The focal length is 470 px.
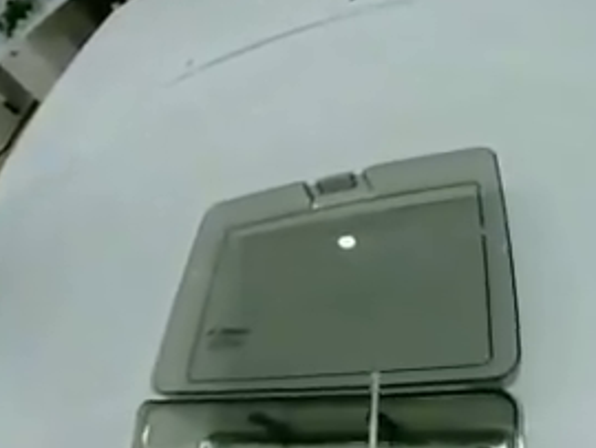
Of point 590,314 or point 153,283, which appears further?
point 153,283

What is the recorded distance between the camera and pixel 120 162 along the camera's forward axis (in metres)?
0.46

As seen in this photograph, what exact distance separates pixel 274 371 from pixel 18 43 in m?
4.03

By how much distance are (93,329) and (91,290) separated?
4.2 centimetres

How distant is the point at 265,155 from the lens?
0.33m

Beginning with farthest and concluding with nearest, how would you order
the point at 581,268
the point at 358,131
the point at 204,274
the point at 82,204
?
the point at 82,204 > the point at 358,131 > the point at 204,274 > the point at 581,268

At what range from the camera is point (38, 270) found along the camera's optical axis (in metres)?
0.43

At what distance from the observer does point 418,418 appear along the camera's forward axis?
0.532 feet

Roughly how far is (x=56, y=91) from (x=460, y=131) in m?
0.86

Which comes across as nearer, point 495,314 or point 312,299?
point 495,314

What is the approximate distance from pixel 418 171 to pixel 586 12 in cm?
22.9

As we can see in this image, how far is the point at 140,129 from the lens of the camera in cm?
47.9

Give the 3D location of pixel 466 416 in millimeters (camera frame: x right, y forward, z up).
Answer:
(62, 153, -69)

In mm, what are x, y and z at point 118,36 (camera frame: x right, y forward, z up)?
(-362, 839, 391)

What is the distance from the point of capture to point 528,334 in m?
0.18

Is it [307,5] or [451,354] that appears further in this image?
[307,5]

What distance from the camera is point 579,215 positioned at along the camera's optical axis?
0.20 m

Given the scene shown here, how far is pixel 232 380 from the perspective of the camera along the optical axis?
199mm

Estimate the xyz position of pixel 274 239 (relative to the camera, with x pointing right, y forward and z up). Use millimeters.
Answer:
(-12, 246, -8)

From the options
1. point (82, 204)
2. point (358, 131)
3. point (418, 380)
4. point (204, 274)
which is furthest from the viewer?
point (82, 204)

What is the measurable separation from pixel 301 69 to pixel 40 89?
393.0cm

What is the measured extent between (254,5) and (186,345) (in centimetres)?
47.6

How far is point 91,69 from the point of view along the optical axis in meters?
0.78
